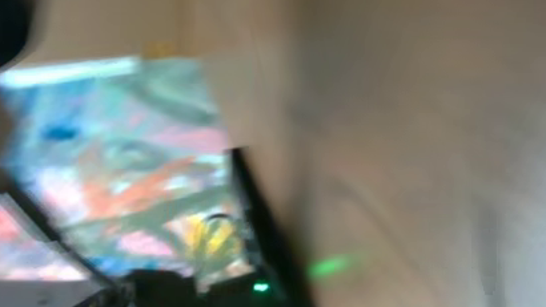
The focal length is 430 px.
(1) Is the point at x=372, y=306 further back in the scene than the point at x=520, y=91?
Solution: Yes.
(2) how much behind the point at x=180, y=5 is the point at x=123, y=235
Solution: Around 38.8 cm.
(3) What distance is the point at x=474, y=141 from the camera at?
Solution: Around 16.0 cm.
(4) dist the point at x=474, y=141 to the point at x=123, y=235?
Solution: Around 117.2 cm.
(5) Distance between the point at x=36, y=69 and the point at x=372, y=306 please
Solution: Around 77.4 cm.
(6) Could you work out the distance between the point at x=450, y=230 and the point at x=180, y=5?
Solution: Around 74.8 cm.
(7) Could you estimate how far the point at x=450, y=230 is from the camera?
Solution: Around 18.4 cm.
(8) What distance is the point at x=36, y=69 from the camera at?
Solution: Around 83.0 cm.
